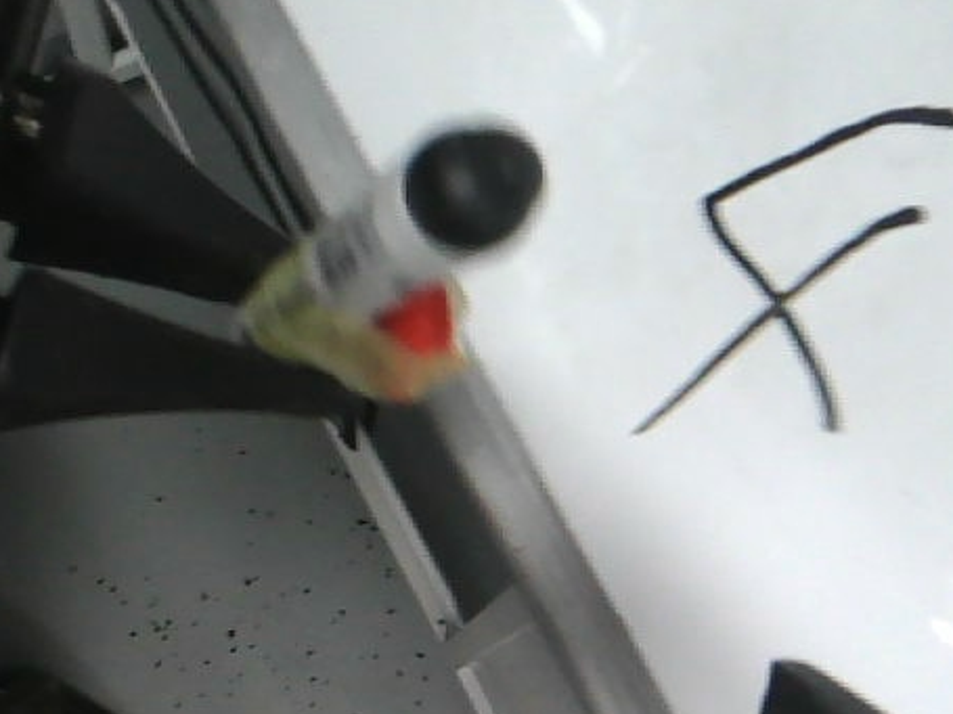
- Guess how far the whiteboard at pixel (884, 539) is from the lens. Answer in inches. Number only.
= 8.8
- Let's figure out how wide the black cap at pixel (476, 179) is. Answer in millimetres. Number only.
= 15
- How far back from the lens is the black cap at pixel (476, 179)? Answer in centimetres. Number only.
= 11.2
